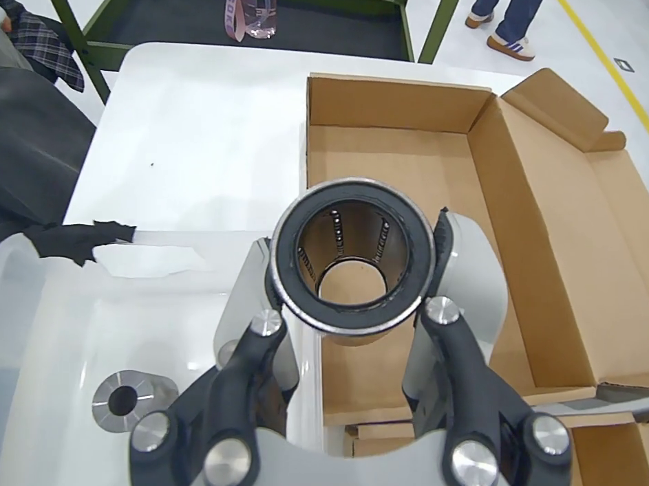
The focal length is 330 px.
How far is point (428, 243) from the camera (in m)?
0.108
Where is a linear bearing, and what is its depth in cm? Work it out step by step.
Position in the image: (353, 315)
Opposite edges: (270, 257), (434, 257)
Apparent size = 434 - 270 = 164 px
Physical size ≈ 5.3 cm
Depth = focal length × physical size / apparent size = 330 × 5.3 / 164 = 10.7 cm
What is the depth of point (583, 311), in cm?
26.7
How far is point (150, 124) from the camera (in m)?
0.363
